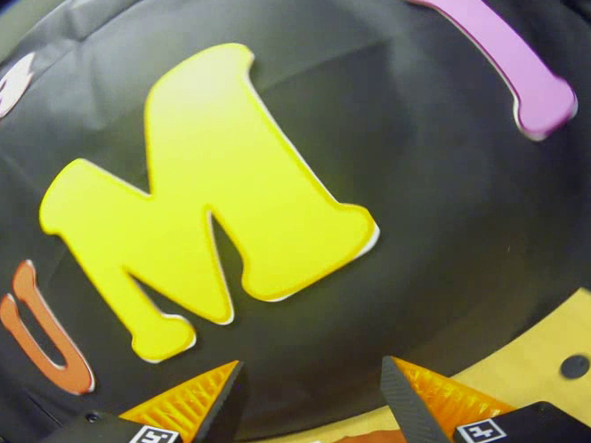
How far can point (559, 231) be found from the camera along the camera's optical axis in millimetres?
322

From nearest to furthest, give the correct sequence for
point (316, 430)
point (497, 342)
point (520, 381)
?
point (520, 381) → point (497, 342) → point (316, 430)

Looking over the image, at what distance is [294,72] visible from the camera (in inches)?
12.91

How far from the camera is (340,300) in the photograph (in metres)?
0.35

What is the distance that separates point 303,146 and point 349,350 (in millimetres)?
325

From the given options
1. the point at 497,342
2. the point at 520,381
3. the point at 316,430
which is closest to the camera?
the point at 520,381

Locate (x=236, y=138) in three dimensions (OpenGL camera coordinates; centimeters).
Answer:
(-7.3, 11.6, -33.5)

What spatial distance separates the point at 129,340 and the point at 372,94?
0.56 meters

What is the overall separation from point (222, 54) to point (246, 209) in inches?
10.11

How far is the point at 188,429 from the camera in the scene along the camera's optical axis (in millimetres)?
74

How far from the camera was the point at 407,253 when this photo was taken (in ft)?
1.10

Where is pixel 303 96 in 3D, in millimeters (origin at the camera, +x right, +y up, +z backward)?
(8, 177, -327)

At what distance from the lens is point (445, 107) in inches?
11.99

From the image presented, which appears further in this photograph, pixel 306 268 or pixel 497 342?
pixel 497 342

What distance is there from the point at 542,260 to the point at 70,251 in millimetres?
790

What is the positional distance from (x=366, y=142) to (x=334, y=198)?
8.6 cm

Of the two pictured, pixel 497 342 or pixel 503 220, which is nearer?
pixel 503 220

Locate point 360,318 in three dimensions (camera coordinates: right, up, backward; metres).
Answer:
(0.086, -0.146, -0.358)

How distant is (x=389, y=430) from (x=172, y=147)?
0.62 metres

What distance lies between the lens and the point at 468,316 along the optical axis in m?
0.37

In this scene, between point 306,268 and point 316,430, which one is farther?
point 316,430

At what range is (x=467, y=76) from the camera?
0.30 metres

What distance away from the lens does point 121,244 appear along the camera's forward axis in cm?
36.5
